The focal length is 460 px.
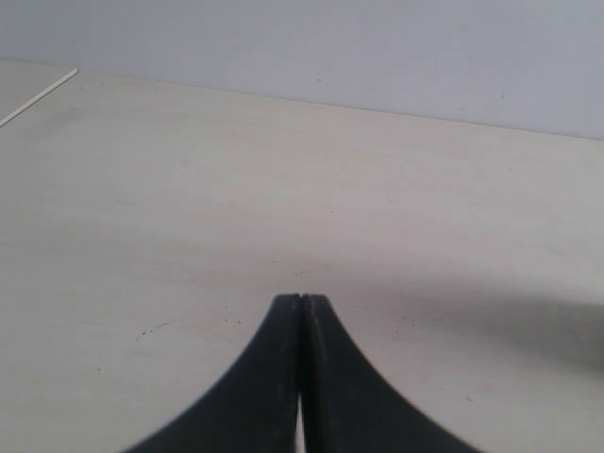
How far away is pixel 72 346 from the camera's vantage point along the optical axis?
306 mm

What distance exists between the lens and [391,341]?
1.095 feet

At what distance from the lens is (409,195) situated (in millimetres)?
489

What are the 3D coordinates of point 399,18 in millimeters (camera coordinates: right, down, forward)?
(125, -235, 589)

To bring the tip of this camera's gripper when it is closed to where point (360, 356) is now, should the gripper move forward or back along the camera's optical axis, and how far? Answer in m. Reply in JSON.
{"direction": "back", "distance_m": 0.032}

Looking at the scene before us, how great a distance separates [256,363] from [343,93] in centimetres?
60.7

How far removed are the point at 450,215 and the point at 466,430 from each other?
0.745ft

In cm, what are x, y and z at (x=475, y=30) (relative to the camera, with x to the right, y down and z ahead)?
(22.0, -22.0, 59.0)

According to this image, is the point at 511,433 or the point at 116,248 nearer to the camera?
the point at 511,433

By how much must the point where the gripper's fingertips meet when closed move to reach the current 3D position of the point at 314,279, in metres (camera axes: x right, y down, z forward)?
(0.010, 0.029, 0.257)

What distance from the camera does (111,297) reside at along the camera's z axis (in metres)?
0.34

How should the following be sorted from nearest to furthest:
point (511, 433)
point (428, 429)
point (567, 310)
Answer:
point (428, 429) → point (511, 433) → point (567, 310)

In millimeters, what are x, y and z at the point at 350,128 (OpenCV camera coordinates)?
(66, -100, 608)

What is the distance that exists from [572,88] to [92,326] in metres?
0.63

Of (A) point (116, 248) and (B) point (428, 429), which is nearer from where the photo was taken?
(B) point (428, 429)

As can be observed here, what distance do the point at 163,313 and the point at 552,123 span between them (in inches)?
22.97

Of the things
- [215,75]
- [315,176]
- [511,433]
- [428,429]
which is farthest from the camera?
[215,75]

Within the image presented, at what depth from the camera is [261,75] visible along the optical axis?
65.2cm

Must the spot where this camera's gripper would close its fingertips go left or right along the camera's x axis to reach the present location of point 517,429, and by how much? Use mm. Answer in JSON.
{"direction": "right", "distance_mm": 132}

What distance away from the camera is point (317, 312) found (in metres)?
0.10

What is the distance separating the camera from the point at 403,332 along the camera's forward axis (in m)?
0.34

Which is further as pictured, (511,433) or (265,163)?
(265,163)

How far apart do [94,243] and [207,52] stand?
13.88 inches

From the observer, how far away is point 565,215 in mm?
485

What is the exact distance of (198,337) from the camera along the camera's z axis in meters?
0.32

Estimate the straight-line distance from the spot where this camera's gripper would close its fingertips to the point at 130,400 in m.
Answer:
0.21

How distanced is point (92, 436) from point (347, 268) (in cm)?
21.6
